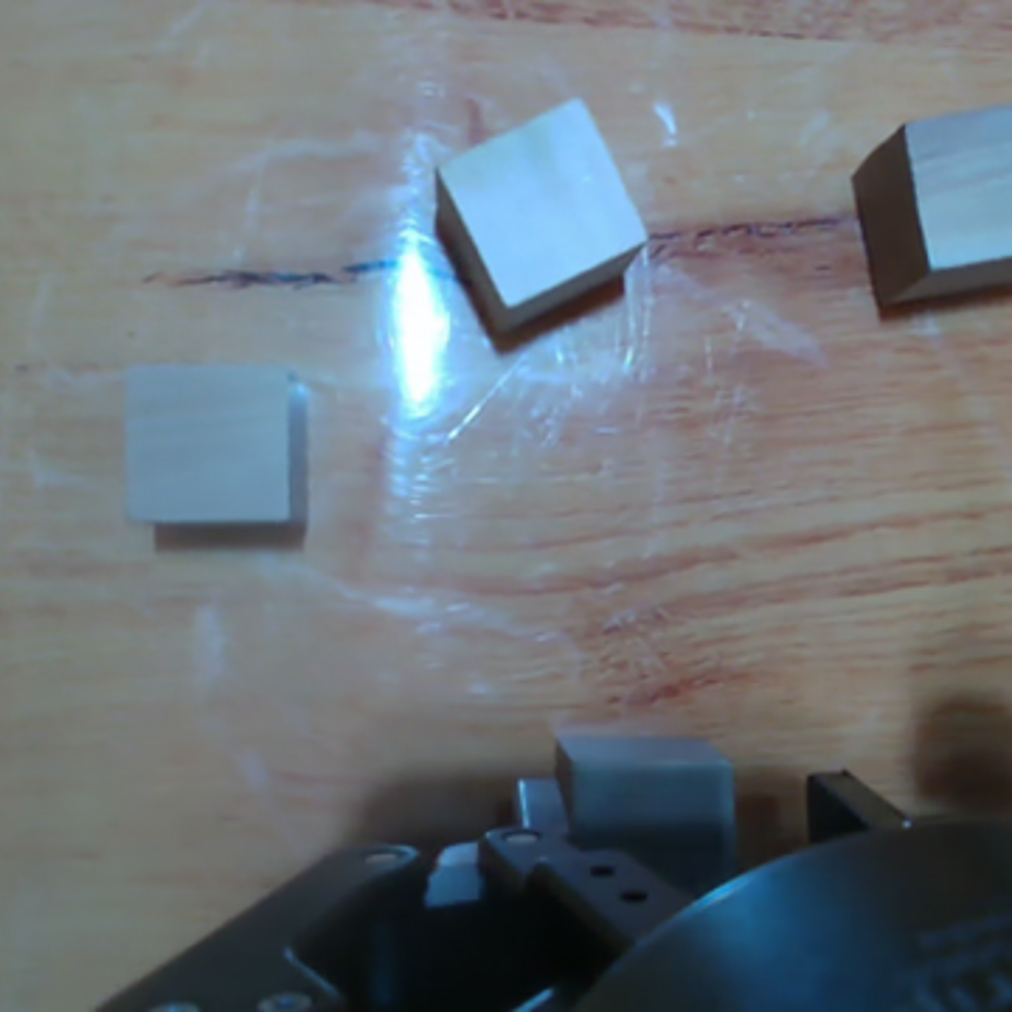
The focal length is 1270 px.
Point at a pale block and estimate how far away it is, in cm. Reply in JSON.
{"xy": [541, 220], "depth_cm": 23.3}
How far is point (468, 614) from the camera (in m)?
0.261
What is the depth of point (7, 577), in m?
0.258
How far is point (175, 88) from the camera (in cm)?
26.2
